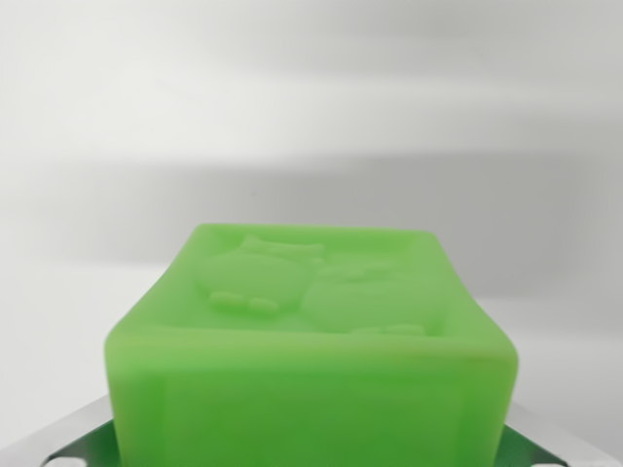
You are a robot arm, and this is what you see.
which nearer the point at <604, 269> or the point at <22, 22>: The point at <22, 22>.
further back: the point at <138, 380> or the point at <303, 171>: The point at <303, 171>.
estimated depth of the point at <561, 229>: 19.0 centimetres.
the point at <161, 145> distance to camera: 18.1 centimetres.
